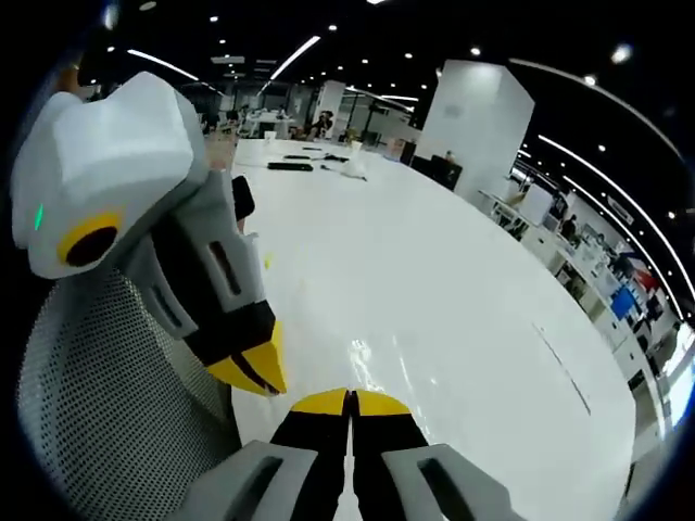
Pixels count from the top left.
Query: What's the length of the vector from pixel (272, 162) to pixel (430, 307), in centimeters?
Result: 75.9
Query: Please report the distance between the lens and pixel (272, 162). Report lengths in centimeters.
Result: 76.1
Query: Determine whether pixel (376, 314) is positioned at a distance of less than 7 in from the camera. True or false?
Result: false
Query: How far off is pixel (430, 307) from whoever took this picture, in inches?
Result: 14.1
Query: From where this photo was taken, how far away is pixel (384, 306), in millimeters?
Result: 332
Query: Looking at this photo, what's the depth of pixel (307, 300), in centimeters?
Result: 30.4
